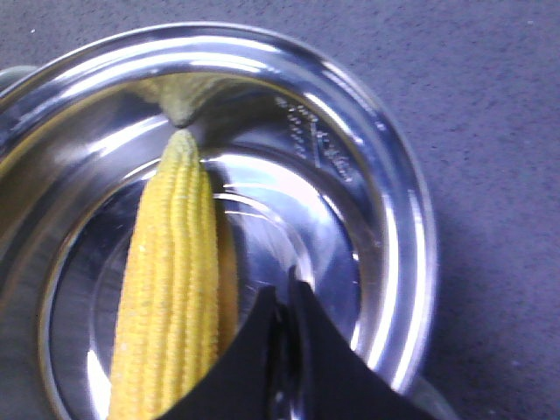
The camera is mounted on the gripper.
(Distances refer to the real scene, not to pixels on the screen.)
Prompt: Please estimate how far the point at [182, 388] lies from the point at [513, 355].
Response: 195 mm

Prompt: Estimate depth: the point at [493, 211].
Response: 297 mm

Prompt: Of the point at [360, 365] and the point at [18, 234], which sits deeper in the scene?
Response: The point at [18, 234]

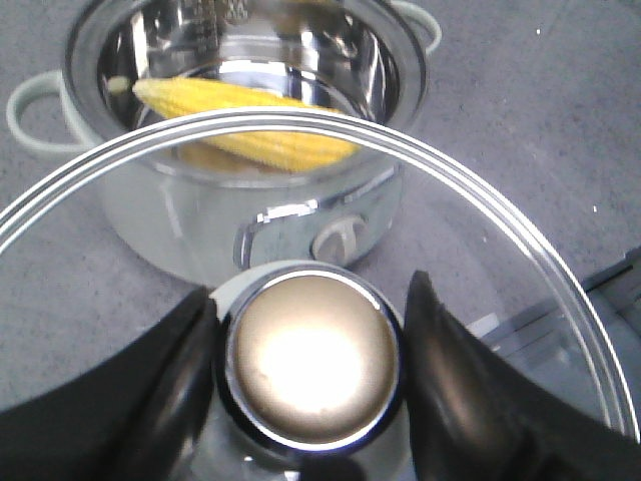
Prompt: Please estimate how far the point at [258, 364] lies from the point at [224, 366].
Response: 7 mm

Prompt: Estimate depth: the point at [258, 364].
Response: 103 mm

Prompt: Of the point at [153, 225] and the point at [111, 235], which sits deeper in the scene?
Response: The point at [111, 235]

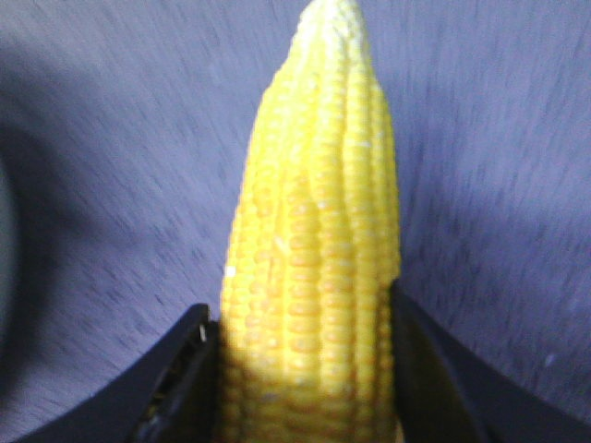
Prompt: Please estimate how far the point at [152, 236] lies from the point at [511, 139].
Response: 194 mm

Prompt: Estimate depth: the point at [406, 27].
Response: 260 mm

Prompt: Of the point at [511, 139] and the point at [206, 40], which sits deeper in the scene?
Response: The point at [206, 40]

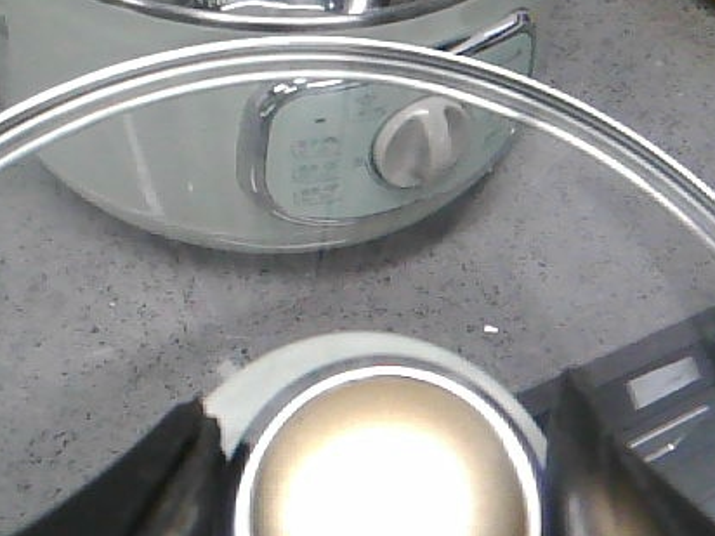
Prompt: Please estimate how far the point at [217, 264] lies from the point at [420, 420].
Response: 276 mm

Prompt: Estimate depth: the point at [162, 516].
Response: 92 mm

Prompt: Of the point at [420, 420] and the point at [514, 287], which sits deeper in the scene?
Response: The point at [514, 287]

